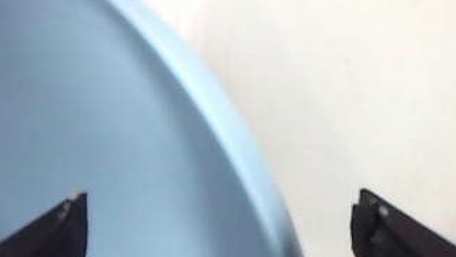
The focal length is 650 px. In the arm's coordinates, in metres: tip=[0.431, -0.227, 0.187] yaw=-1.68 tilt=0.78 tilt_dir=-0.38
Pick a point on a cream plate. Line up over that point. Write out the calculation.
Cream plate: at (425, 54)
Going straight down, the gripper lands at: (172, 249)
Gap right in the image ≈ 0.083 m
Gap up in the image ≈ 0.065 m
Image right, in the arm's axes = (cos(yaw), sin(yaw)) = (cos(-1.68), sin(-1.68)) = (-0.109, -0.994)
Image up, in the arm's axes = (-sin(yaw), cos(yaw)) = (0.994, -0.109)
Move = gap right × image right + gap up × image up = 0.083 × (-0.109, -0.994) + 0.065 × (0.994, -0.109) = (0.056, -0.090) m
New position = tip + move = (0.431, -0.227) + (0.056, -0.090) = (0.487, -0.317) m
Length of the move = √(0.056² + (-0.090)²) = 0.106 m
Lined up already (within 0.02 m)? 0.106 ≥ 0.02, so no
